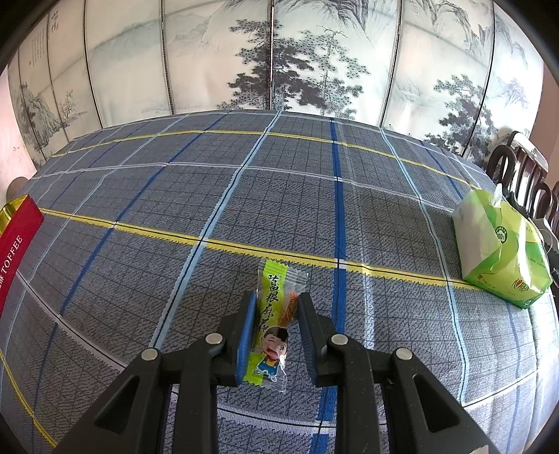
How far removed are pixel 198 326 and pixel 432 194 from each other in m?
0.29

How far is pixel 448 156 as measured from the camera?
1.065 ft

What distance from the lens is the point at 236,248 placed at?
0.505 feet

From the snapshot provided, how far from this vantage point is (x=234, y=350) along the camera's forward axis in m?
0.07

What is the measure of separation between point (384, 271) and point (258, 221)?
10.5 centimetres

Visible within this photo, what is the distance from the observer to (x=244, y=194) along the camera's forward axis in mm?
194

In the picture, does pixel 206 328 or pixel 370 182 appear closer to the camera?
pixel 206 328

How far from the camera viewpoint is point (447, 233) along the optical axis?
0.17 meters

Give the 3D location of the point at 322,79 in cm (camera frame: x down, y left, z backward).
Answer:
(-62.7, -18.0, -63.9)

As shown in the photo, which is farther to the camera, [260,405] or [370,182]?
[370,182]

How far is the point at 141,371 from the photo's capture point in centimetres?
5.2

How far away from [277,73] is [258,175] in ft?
2.32

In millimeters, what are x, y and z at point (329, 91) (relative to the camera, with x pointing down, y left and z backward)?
(-595, -216, -678)

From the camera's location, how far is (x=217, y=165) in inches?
9.03

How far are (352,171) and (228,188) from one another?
142mm

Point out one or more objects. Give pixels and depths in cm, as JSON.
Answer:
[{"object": "green-wrapped snack stick", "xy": [273, 325], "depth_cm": 10.4}]

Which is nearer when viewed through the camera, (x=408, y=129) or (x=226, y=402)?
(x=226, y=402)

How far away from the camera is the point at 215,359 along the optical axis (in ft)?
0.22
